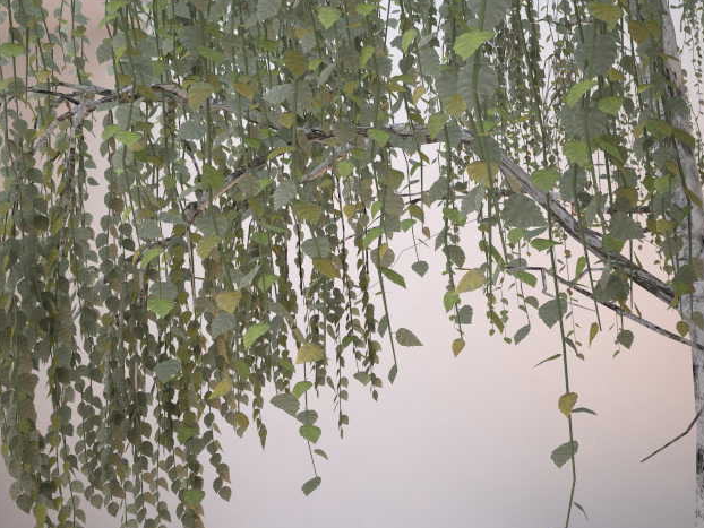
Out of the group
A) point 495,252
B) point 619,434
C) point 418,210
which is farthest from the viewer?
point 619,434

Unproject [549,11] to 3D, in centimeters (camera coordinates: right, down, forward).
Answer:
(80, -109, 414)

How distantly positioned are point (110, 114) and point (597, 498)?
117 inches

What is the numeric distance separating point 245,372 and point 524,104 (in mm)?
1233

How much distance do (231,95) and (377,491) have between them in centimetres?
219

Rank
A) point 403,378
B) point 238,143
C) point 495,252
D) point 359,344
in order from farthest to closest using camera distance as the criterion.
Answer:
point 238,143, point 403,378, point 359,344, point 495,252

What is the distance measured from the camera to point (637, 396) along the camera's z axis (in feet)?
12.7

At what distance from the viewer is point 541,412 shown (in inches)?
158

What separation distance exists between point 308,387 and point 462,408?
2.82 metres

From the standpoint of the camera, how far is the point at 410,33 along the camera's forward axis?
1.99 ft

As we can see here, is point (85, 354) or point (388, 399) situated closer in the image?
point (388, 399)

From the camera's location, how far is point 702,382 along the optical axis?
5.07ft

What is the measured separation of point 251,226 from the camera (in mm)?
2060

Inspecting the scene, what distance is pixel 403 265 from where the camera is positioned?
14.0ft

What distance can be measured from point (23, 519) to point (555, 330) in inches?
97.4

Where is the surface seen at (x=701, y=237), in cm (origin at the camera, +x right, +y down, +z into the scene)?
(58, -5, 158)

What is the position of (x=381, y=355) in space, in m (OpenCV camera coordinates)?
(0.13, 0.40, 4.27)

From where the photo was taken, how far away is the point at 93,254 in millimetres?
1759

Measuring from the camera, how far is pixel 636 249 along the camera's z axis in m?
3.92

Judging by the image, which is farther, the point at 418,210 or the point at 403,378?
the point at 403,378

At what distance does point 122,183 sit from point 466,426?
301 cm

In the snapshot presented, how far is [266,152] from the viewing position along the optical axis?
152cm

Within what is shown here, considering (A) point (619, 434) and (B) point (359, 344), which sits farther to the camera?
(A) point (619, 434)
